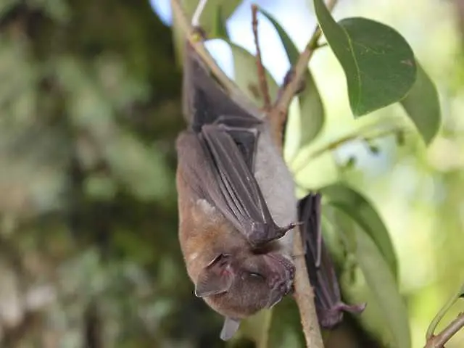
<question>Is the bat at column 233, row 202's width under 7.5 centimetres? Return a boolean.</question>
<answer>true</answer>
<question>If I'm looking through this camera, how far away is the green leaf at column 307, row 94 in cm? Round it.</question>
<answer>about 47 centimetres</answer>
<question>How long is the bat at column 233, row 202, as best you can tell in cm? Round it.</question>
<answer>about 12 centimetres</answer>
